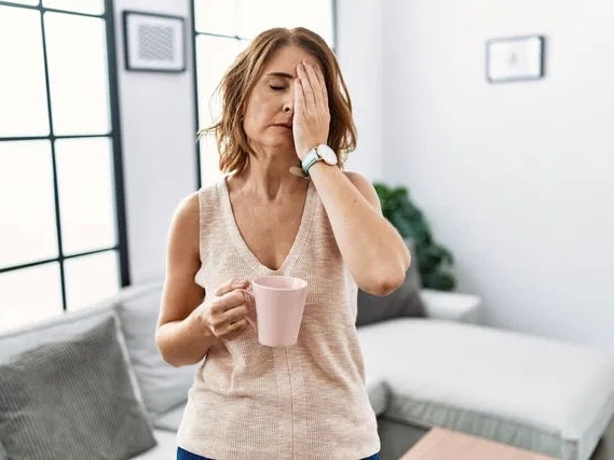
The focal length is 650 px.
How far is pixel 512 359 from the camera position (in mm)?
2694

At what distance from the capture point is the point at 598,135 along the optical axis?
3.37 m

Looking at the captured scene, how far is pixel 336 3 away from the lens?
373cm

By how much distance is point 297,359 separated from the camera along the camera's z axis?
37.9 inches

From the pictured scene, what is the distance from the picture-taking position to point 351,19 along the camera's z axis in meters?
3.82

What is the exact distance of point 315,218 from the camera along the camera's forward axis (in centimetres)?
101

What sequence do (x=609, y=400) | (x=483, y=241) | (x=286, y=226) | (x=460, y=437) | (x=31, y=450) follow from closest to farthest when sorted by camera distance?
(x=286, y=226)
(x=31, y=450)
(x=460, y=437)
(x=609, y=400)
(x=483, y=241)

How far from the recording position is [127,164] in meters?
2.51

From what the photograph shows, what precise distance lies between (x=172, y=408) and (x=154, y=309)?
36 centimetres

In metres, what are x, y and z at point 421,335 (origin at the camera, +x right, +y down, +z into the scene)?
(0.52, 0.48, 2.99)

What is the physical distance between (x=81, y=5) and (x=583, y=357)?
2.39 meters

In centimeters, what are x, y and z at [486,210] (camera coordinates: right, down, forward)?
(104, -11, 381)

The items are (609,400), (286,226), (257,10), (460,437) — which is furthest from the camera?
(257,10)

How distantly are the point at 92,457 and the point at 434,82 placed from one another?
2.91 m

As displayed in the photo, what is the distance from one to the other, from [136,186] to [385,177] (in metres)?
2.01

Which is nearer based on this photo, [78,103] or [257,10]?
[78,103]

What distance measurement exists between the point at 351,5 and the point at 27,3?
2.09m

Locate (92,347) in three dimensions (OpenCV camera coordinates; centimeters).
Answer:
(-66, 36, 199)

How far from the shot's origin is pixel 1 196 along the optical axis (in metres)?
2.16

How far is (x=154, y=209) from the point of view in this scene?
2.65 meters

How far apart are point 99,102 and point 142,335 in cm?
89

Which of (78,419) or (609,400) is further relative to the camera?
(609,400)

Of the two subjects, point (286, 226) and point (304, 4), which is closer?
point (286, 226)
